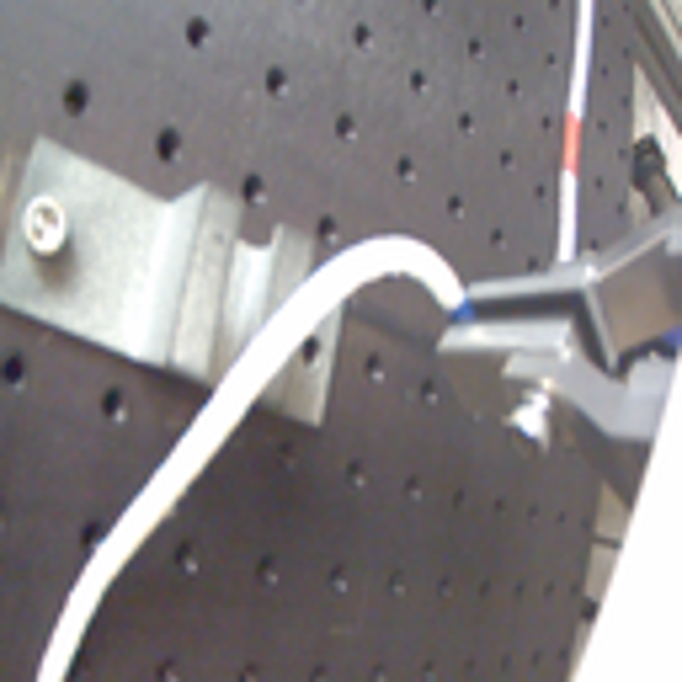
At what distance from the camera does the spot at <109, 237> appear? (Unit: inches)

4.6 in

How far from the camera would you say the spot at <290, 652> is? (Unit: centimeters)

15.0 cm

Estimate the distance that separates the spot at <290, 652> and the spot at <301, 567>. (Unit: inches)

0.8 in

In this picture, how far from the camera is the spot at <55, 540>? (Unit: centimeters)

11.3 cm

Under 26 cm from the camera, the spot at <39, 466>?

Yes

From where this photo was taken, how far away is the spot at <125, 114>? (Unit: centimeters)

12.1 cm

